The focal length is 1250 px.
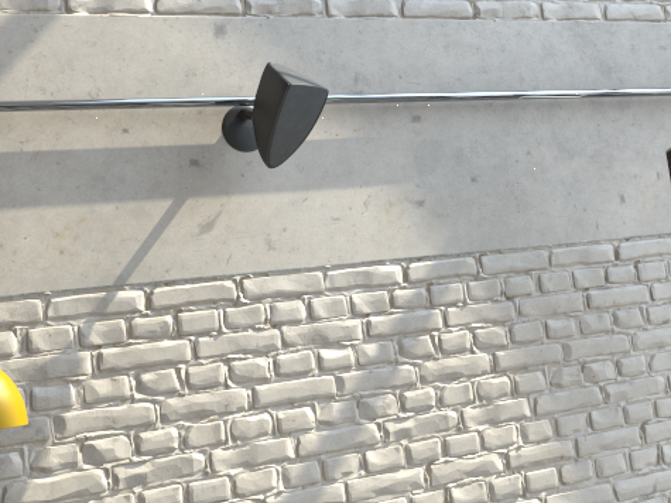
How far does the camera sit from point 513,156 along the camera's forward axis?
414 cm

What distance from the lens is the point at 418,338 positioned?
155 inches

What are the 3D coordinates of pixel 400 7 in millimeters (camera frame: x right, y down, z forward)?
(209, -796, 4046)

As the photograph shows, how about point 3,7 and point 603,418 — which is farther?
point 603,418

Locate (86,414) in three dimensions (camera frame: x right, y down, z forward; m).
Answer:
(-0.66, 0.43, 3.51)

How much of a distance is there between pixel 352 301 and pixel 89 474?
0.89 metres

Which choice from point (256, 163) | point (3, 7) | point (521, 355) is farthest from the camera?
point (521, 355)

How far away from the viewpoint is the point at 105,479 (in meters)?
3.52

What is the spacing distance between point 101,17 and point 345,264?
3.37 feet

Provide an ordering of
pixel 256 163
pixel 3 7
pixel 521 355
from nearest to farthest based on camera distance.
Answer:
pixel 3 7, pixel 256 163, pixel 521 355

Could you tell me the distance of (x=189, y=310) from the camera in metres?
3.66

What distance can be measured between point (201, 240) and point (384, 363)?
2.23 ft

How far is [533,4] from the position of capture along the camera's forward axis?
4253 mm

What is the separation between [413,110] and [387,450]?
1056mm

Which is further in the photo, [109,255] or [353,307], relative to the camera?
[353,307]

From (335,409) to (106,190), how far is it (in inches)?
36.4

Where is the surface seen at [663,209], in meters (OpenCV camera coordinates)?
(1.16, -0.14, 4.36)

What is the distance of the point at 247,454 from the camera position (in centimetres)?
368

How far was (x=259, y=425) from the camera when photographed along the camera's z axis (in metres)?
3.69

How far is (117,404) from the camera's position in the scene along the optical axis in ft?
11.7

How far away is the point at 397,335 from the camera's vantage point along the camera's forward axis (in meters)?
3.91

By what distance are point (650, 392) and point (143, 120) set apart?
6.31 ft

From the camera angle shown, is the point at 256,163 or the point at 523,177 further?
the point at 523,177
